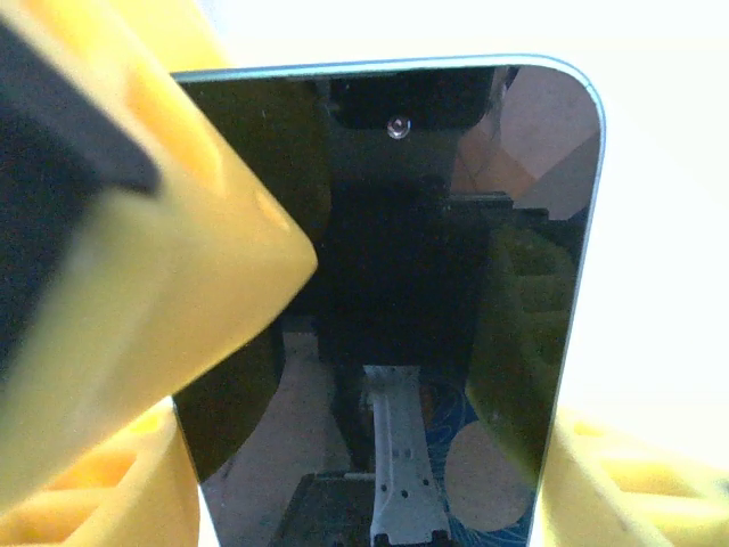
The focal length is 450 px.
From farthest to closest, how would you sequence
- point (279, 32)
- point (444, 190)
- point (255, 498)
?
point (279, 32)
point (255, 498)
point (444, 190)

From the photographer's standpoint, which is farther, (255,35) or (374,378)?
(255,35)

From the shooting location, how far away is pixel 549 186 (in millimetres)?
66

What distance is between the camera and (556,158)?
0.06m

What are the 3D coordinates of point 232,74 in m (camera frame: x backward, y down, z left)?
(-0.061, -0.027, 0.018)

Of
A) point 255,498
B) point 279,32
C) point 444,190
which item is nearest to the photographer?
point 444,190

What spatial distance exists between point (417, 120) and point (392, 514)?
3.03 inches

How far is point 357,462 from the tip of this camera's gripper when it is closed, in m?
0.008

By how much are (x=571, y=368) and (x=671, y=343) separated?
0.03 m

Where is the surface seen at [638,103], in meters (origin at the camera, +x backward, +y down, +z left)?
(-0.127, -0.049, -0.079)

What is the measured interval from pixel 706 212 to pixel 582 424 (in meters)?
0.09

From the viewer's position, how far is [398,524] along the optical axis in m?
0.09

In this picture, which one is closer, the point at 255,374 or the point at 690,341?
the point at 255,374

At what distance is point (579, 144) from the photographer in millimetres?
63

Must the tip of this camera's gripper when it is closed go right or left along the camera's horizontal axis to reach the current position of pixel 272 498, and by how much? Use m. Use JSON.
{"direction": "left", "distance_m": 0.020}

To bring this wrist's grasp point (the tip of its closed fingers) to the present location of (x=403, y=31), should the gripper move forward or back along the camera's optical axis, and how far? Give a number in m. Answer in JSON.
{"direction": "forward", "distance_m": 0.034}

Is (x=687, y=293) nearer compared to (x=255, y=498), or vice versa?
(x=255, y=498)

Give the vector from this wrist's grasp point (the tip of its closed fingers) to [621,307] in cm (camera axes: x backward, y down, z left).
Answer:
(-4.6, -2.3, -8.0)

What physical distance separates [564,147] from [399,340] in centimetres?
4.0

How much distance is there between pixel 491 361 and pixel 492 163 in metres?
0.03

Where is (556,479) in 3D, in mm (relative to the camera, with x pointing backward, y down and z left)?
(-65, 30, -29)

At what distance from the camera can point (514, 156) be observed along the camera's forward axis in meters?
0.07

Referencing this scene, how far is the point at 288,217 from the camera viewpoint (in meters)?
0.07

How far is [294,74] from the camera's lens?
6.0 cm

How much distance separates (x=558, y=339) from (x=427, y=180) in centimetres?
3.6

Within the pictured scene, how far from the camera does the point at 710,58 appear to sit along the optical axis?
123mm

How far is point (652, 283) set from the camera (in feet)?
0.45
